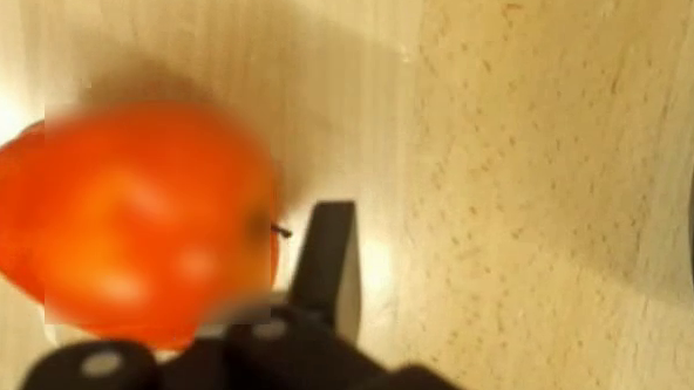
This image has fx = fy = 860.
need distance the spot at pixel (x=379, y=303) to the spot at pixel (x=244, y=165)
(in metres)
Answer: 0.086
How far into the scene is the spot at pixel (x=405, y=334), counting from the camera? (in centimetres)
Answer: 32.7
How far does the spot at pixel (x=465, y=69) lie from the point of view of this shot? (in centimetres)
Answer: 28.1
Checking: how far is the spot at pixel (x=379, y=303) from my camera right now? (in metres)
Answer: 0.323
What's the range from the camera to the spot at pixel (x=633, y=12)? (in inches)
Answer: 10.4
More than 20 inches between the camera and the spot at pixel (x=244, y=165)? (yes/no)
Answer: no
